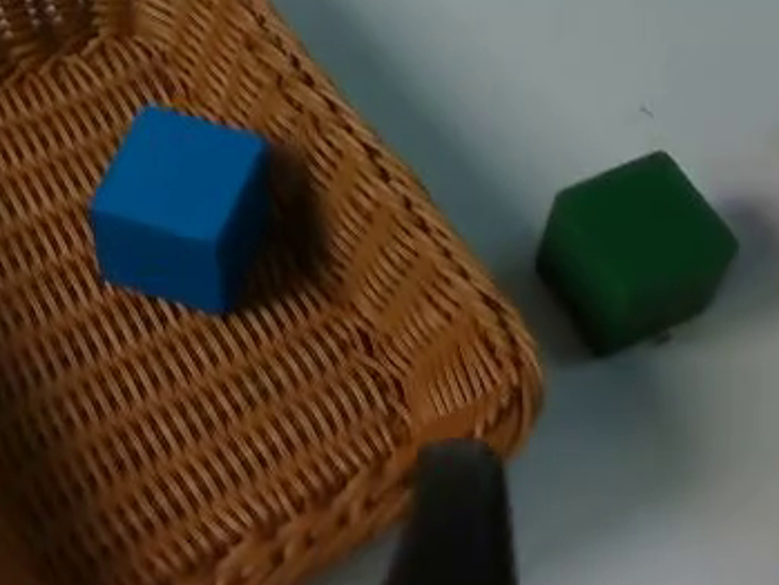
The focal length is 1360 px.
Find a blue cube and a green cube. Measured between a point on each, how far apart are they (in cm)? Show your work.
Blue cube: pixel (179, 199), depth: about 47.6 cm
Green cube: pixel (637, 248), depth: about 48.9 cm
Difference in the image plane: about 16.3 cm
Depth difference = 48.9 - 47.6 = 1.3 cm
Total distance = sqrt(difference in the image plane^2 + depth difference^2) = sqrt(16.3^2 + 1.3^2) = 16.4 cm
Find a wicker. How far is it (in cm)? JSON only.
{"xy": [114, 467], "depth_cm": 47.3}
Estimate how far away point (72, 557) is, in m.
0.45
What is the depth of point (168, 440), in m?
0.48
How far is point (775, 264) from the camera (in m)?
0.55
